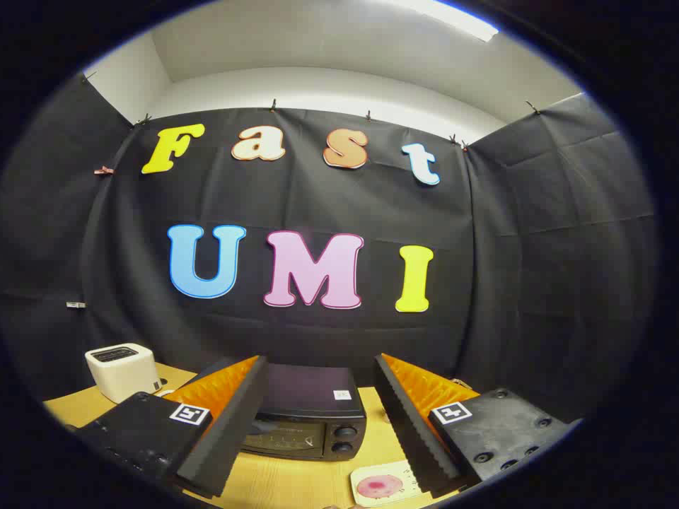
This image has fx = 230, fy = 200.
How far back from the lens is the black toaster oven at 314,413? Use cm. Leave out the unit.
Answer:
26.9
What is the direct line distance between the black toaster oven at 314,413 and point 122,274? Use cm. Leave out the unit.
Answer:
96.2
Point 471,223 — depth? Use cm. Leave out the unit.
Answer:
109.0
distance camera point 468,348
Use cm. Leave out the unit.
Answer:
93.0
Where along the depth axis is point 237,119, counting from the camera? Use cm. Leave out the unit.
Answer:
91.6
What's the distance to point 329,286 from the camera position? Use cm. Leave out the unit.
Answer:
85.0
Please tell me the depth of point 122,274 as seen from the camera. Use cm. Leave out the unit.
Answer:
64.4
